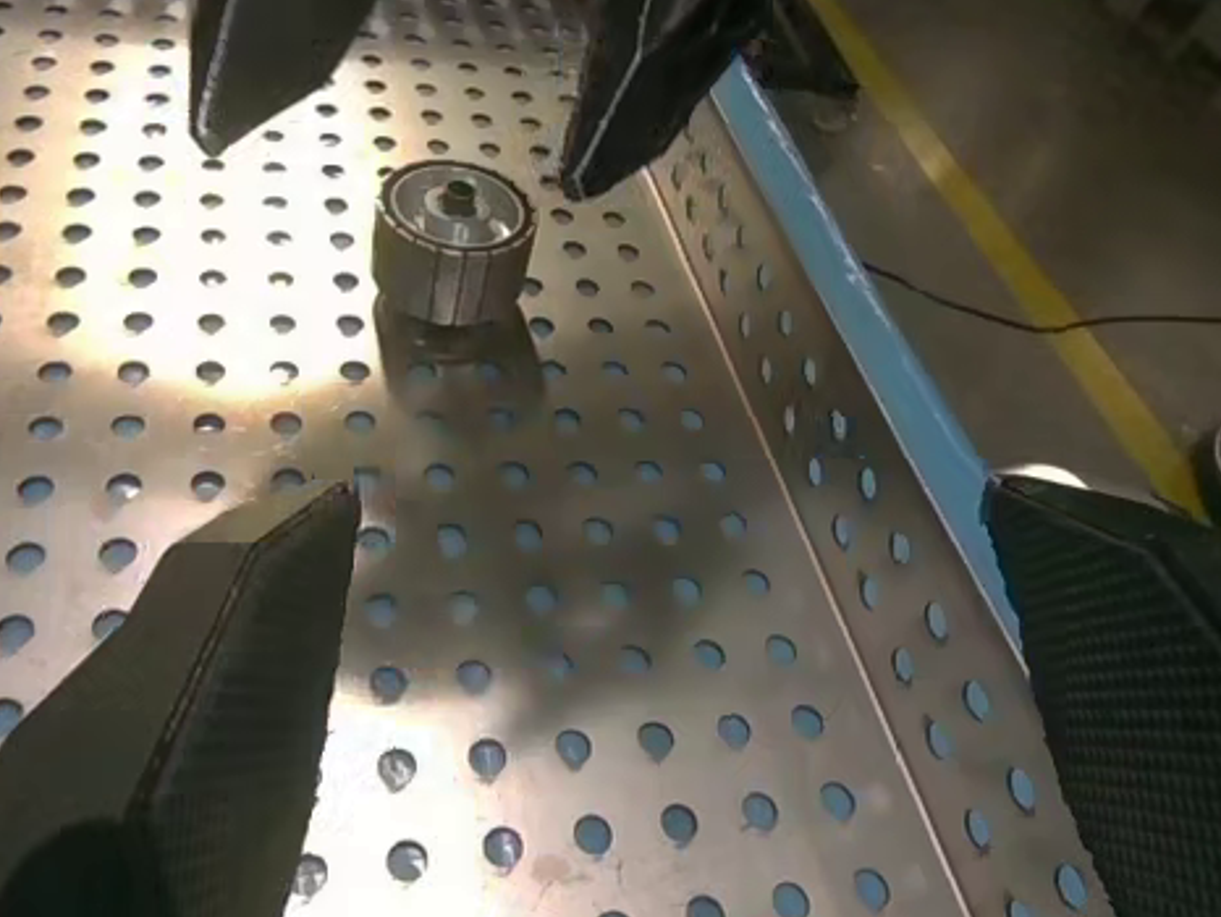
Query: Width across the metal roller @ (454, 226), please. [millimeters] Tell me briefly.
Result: Just about 34 millimeters.
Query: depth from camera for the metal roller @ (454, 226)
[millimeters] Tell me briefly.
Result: Looks like 226 millimeters.
